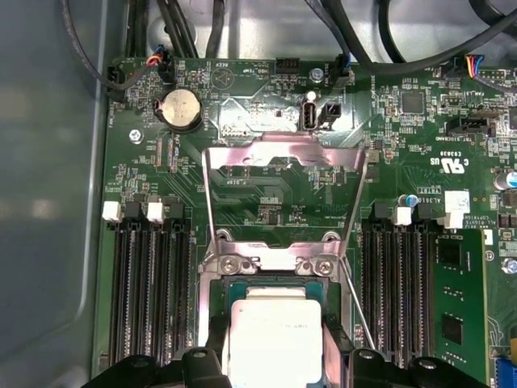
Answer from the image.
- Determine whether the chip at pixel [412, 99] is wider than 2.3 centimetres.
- No.
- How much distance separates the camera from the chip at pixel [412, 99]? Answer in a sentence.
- Relative to the camera, the chip at pixel [412, 99] sits at a depth of 17 centimetres.
